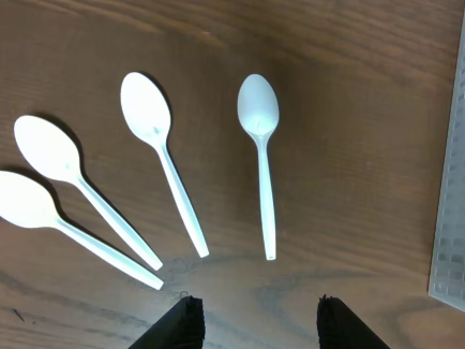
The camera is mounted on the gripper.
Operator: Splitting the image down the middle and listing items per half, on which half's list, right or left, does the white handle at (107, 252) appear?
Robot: Left
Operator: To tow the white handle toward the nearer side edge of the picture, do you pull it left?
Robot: Yes
